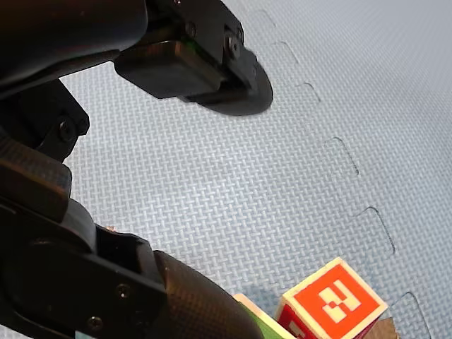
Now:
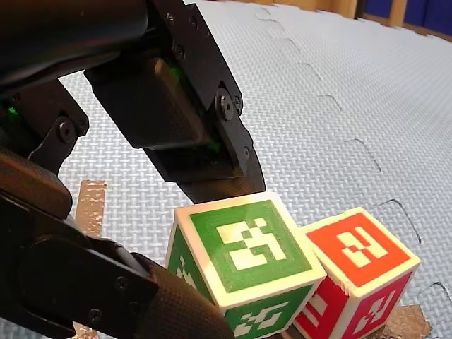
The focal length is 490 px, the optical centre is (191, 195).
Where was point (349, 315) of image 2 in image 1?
out of view
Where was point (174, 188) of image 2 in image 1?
[175, 224]
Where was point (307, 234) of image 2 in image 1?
[295, 296]
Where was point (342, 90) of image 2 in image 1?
[320, 75]
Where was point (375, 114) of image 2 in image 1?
[352, 102]
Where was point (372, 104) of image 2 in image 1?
[349, 89]
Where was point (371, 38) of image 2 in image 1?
out of view
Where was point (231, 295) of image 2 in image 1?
out of view
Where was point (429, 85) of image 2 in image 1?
[405, 52]
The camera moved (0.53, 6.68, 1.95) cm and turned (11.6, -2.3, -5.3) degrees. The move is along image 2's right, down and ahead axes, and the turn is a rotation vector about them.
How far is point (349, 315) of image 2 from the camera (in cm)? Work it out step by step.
Same point in image 1: out of view, so can't triangulate
Depth ≈ 13.6 cm
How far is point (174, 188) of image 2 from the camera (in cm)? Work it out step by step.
Same point in image 1: (175, 224)
Lens distortion: small
With the camera's turn undone = (175, 224) rotated by (-11.6, 2.3, 5.3) degrees = (187, 325)
Shift in y = 325 - 188 = 137 px
Pixels from centre = 325 - 195 = 130 px
Depth = (focal length * move down - pixels from centre * move ahead) / shift = (490 * 6.68 - 130 * 1.95) / 137 = (3273.2 - 253.5) / 137 = 3019.7 / 137 = 22.0 cm
